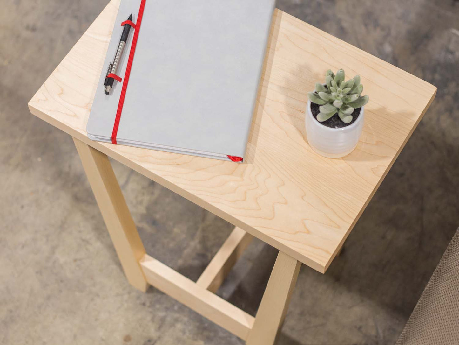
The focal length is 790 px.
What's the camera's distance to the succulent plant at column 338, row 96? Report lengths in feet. 3.8 ft.
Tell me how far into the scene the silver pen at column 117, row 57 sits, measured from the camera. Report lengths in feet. 4.3 ft.
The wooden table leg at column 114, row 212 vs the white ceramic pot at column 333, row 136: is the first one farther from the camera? Yep.
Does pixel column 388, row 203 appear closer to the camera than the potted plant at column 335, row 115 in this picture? Nope.
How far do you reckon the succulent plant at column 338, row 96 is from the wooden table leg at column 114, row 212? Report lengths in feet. 1.9 ft.
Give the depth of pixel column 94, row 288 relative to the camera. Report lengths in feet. 6.1 ft.
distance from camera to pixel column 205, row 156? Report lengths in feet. 4.2 ft.
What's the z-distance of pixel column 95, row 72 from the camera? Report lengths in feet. 4.4 ft.
